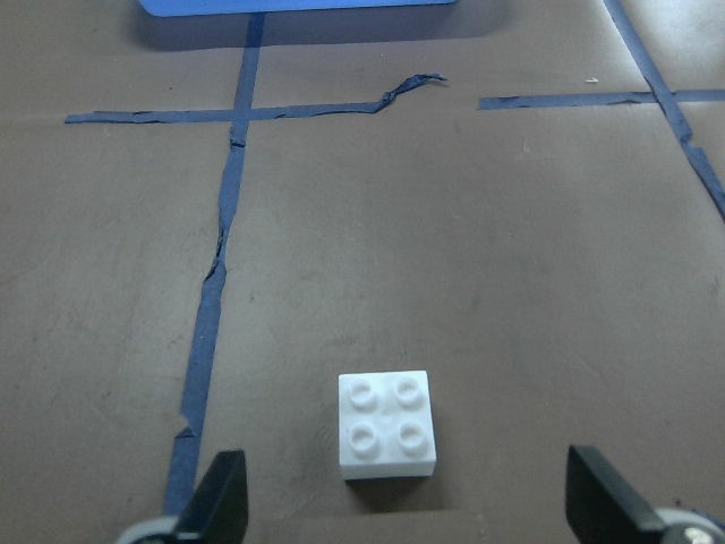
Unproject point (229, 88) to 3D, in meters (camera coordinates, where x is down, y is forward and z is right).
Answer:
(-0.109, 0.314, -0.081)

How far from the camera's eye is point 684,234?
244 mm

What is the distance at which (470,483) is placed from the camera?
0.185 meters

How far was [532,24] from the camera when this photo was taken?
34.1 cm

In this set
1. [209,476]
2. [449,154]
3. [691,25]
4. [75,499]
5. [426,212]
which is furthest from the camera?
[691,25]

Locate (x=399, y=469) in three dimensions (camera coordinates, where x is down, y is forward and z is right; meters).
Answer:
(0.066, 0.175, 0.011)

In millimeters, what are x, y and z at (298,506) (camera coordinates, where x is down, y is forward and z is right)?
(81, 183, -23)

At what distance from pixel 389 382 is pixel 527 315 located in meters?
0.073

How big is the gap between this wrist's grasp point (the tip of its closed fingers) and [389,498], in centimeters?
3.1

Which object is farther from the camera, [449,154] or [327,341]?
[449,154]

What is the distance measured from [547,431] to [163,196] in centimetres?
20.9

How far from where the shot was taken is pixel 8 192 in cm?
27.3

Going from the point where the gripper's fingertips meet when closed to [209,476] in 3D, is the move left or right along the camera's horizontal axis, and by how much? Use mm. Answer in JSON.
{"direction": "left", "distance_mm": 50}

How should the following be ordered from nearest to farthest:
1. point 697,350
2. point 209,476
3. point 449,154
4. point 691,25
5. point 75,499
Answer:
point 209,476, point 75,499, point 697,350, point 449,154, point 691,25

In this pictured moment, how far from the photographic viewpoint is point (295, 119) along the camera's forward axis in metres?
0.297

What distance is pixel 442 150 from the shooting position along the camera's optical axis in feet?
0.918

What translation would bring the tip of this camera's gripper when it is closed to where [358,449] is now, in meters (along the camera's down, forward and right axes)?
(0.000, 0.010, -0.014)

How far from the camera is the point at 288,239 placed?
24.9 cm

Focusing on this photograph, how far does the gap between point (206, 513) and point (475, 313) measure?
0.141 meters

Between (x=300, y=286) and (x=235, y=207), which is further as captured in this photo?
(x=235, y=207)

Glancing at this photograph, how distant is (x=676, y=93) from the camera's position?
29.9 centimetres

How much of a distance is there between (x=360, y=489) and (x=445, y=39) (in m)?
0.275

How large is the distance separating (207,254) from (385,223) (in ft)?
0.278

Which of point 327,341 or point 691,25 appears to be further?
point 691,25

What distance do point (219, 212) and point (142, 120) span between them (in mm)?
88

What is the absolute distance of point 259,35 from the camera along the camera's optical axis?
34.3 cm

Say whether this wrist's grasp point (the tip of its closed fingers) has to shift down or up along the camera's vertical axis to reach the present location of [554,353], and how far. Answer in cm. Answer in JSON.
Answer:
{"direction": "up", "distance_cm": 2.5}
